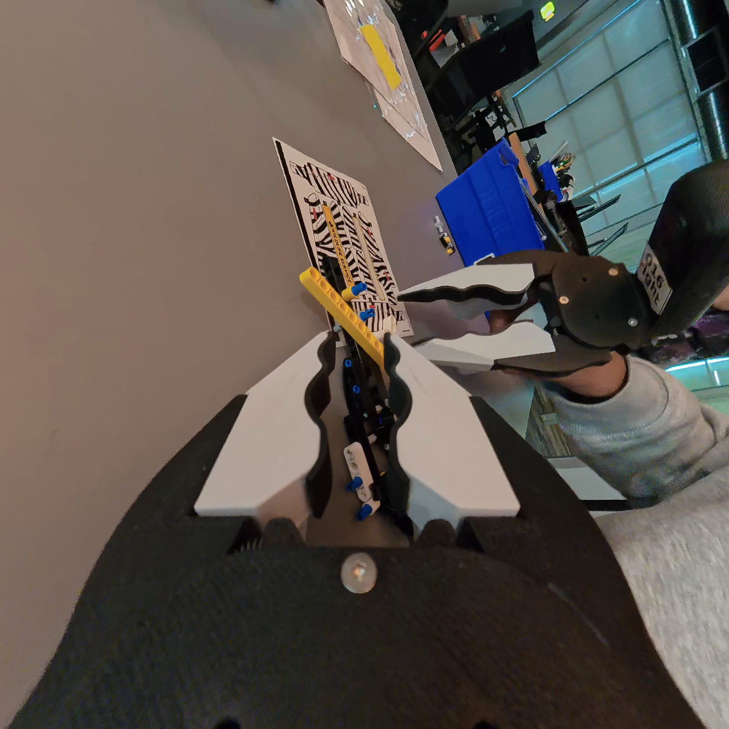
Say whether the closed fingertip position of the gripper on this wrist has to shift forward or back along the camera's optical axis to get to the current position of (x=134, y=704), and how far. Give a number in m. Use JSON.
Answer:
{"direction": "back", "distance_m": 0.115}

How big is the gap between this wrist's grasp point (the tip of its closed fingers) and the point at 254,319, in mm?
56

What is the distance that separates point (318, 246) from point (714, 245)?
0.200m

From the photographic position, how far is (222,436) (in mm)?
80

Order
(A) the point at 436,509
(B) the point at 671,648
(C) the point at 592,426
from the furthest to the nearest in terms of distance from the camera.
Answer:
(C) the point at 592,426
(B) the point at 671,648
(A) the point at 436,509

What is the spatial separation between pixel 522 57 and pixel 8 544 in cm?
276.5

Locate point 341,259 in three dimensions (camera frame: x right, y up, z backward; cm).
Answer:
(-1.7, 7.8, -22.6)

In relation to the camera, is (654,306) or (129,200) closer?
(129,200)

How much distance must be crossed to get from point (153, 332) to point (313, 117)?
233 mm

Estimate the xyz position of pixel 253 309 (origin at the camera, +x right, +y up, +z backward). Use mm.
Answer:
(-56, 28, -155)

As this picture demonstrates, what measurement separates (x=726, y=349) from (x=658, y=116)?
15.729 ft

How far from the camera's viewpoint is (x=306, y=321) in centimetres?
18.1

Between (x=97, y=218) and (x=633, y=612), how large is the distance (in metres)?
0.182

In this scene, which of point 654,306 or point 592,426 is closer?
point 654,306

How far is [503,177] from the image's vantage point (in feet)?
1.294

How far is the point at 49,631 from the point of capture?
79mm

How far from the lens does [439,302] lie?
0.349 metres

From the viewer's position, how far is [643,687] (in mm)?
42

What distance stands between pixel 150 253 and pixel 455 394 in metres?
0.131

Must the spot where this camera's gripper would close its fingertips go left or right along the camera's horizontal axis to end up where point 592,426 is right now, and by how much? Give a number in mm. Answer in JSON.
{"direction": "right", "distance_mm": 216}

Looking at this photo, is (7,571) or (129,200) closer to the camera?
(7,571)

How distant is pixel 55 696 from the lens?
0.135 feet

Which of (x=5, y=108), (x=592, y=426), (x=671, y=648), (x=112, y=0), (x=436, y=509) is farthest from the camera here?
(x=592, y=426)

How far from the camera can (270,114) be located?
207 millimetres

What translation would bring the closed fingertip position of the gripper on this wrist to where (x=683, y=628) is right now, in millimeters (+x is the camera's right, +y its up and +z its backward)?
(183, -166, -23)

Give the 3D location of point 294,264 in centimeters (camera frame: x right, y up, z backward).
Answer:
(-4.3, 6.1, -18.7)

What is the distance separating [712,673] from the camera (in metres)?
0.156
